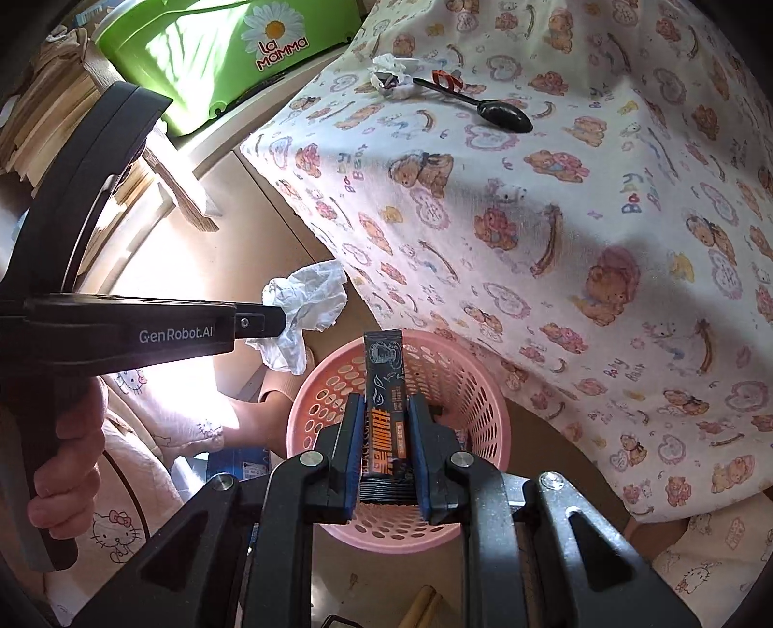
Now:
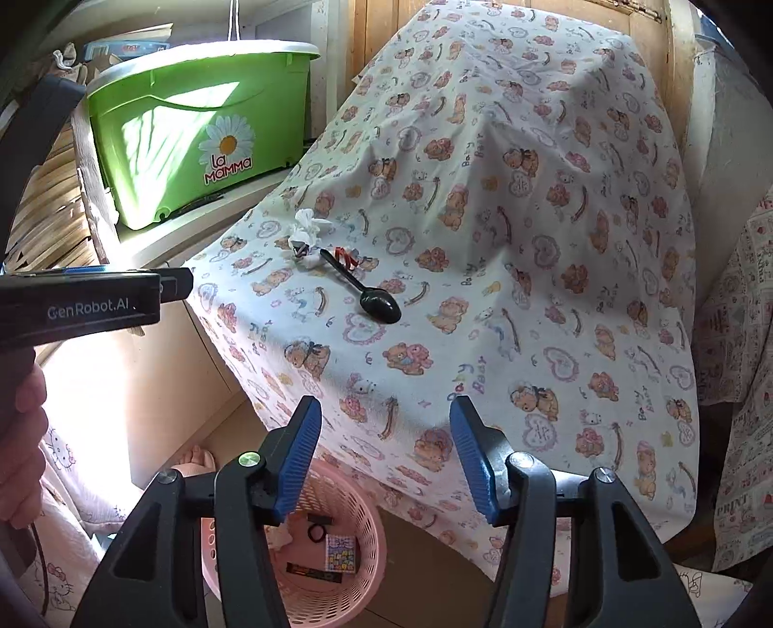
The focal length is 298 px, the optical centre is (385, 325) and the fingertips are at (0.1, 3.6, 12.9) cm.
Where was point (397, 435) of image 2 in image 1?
[563, 261]
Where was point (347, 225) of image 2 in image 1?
[437, 61]
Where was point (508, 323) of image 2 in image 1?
[658, 144]
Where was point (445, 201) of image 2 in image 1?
[547, 25]
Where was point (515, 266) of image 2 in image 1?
[643, 96]
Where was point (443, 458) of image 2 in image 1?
[627, 295]
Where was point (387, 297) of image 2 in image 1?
[510, 107]
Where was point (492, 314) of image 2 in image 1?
[640, 129]
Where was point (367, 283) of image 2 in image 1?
[480, 99]
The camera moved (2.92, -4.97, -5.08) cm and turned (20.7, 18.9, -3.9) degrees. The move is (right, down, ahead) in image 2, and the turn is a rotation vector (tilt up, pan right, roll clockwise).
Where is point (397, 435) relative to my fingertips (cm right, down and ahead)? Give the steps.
Match in image 1: (563, 261)
Lens distortion: too large to triangulate
Depth by eye ≈ 18.2 cm
Right of the camera ≈ 0.8 cm
Down from the camera ≈ 7.1 cm
From the fingertips = (right, down, depth) - fingertips = (0.8, 7.1, 18.2) - (0.1, 3.6, 12.9) = (0.7, 3.5, 5.3) cm
If I closed now, would that point be between the fingertips? no
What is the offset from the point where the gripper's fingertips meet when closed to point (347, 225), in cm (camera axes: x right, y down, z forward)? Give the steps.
Match in image 1: (437, 61)
Lens distortion: too large to triangulate
Depth by eye ≈ 33.4 cm
Right of the camera ≈ -4.6 cm
Down from the camera ≈ -11.7 cm
From the fingertips = (right, down, depth) - fingertips = (-4.6, -11.7, 33.4) - (0.1, 3.6, 12.9) = (-4.7, -15.3, 20.5) cm
If I closed now, would that point be between the fingertips? no
